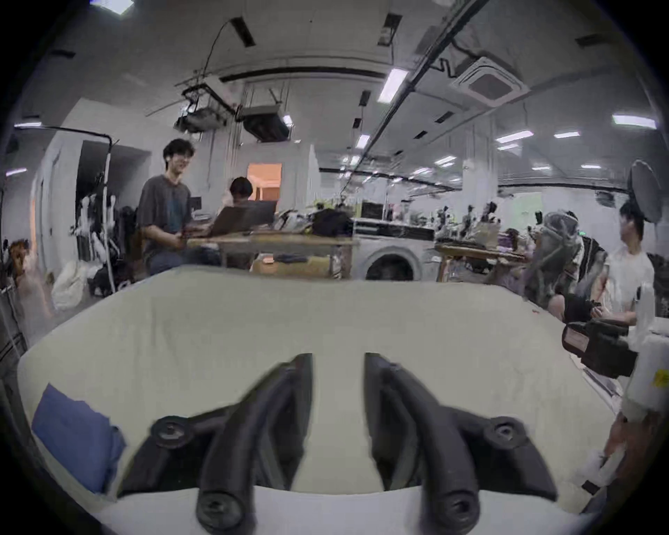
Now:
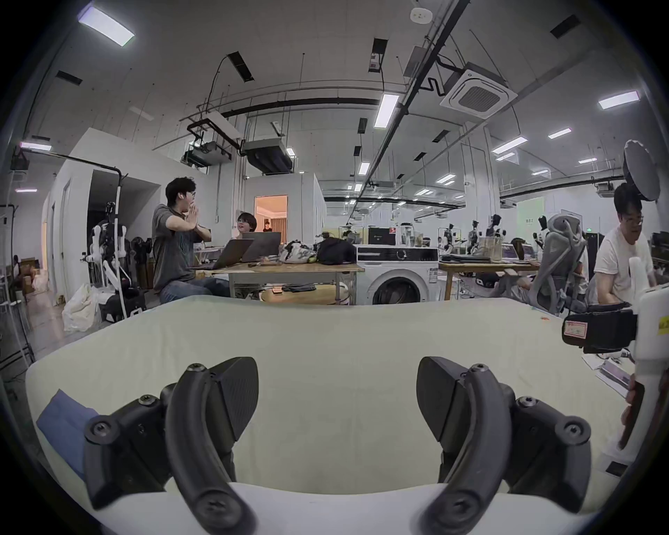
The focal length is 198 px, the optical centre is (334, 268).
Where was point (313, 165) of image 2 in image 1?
[310, 135]
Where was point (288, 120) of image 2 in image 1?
[288, 87]
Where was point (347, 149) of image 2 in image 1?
[346, 121]
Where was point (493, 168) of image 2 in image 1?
[494, 156]
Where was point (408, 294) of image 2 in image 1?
[399, 272]
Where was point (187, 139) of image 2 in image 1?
[182, 105]
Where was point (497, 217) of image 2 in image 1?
[493, 205]
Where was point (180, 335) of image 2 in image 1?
[171, 311]
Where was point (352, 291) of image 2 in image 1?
[343, 264]
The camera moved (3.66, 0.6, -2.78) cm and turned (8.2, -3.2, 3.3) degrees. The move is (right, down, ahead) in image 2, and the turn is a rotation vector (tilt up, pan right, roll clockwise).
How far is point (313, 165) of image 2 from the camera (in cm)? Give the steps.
Same point in image 1: (310, 135)
Lens distortion: too large to triangulate
Estimated depth ≈ 778.4 cm
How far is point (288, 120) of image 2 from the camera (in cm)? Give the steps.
Same point in image 1: (288, 87)
Lens distortion: too large to triangulate
Estimated depth ≈ 527.2 cm
